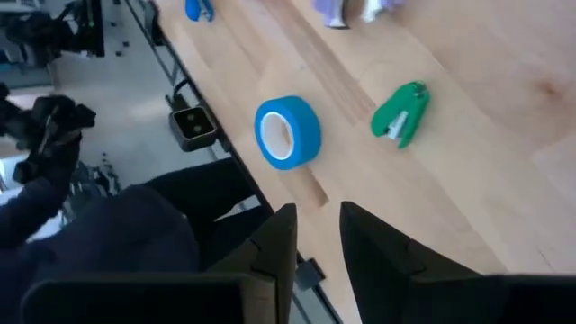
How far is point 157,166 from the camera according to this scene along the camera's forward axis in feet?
11.388

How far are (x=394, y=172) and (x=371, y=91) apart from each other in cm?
6.0

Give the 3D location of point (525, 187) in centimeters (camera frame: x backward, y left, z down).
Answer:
(-15.1, -12.4, 1.2)

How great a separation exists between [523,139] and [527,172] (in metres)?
0.017

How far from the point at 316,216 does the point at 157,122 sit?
3.178 metres

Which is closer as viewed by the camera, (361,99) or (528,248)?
(528,248)

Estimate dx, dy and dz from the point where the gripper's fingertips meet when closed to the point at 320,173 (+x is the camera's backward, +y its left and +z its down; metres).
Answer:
(-0.156, -0.018, -0.010)

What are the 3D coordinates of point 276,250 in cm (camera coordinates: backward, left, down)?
(-6.8, 0.3, 2.0)

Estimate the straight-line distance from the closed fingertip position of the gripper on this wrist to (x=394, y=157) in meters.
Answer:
0.116

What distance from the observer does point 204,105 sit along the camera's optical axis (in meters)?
0.377

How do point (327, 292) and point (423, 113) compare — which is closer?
point (423, 113)

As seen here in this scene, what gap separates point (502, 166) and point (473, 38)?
0.069 m

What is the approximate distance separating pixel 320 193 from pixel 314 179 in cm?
1.5

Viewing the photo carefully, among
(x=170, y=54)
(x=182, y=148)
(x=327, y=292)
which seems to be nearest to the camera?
(x=327, y=292)

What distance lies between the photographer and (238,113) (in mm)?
338

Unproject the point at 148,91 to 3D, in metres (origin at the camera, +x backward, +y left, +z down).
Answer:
(-2.999, 1.456, -0.754)

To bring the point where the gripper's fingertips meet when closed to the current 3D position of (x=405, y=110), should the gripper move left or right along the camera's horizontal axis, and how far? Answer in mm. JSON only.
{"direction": "right", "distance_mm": 58}

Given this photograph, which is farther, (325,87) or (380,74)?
(325,87)

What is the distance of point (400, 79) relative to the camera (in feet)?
0.602

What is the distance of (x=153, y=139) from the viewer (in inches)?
130.09

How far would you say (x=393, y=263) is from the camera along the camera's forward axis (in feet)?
0.205

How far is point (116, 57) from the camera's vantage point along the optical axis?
3380mm

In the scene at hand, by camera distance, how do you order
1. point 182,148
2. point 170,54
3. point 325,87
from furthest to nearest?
point 170,54 → point 182,148 → point 325,87

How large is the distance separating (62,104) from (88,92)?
4.416m

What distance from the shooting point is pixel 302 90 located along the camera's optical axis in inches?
9.83

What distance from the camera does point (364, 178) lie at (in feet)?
0.755

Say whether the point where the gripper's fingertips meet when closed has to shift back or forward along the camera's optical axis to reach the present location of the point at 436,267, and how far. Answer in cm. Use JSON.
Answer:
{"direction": "back", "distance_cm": 5.0}
